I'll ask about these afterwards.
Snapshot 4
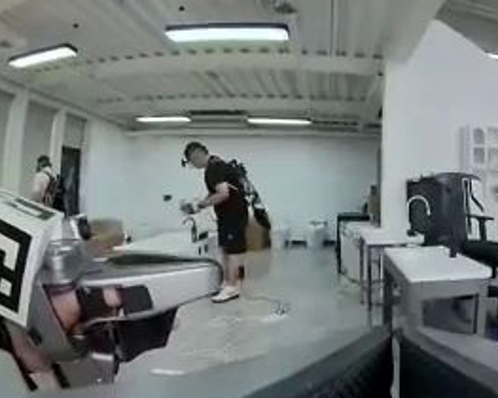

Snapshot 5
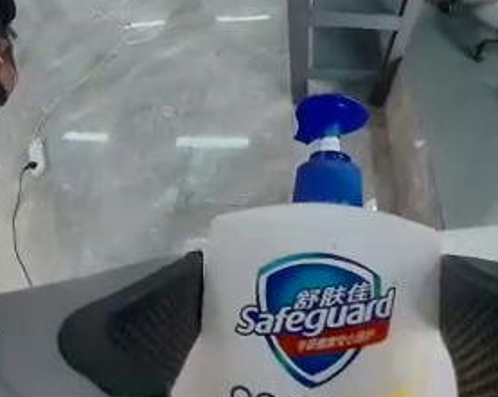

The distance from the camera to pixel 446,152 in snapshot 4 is 3.2 m.
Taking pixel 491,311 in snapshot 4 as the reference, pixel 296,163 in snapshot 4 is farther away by 4.6 m.
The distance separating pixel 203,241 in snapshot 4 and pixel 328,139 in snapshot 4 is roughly 3.3 m.
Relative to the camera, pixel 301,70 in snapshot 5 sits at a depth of 0.9 m.
